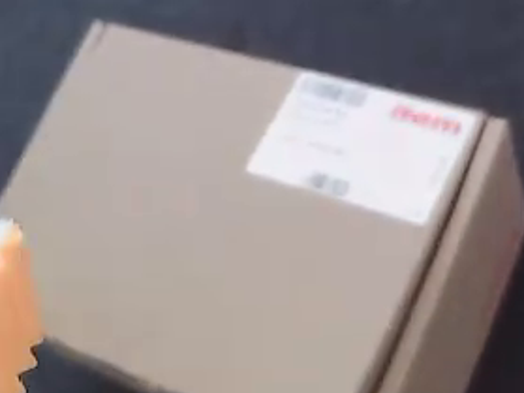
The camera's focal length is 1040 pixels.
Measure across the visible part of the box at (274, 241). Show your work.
Real size ≈ 19.4 cm
Endpoints: (28, 146), (492, 325)
Size in the image = √((492 - 28)² + (325 - 146)²) = 497 px
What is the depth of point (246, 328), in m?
0.324
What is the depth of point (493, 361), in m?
0.395
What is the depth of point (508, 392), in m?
0.387
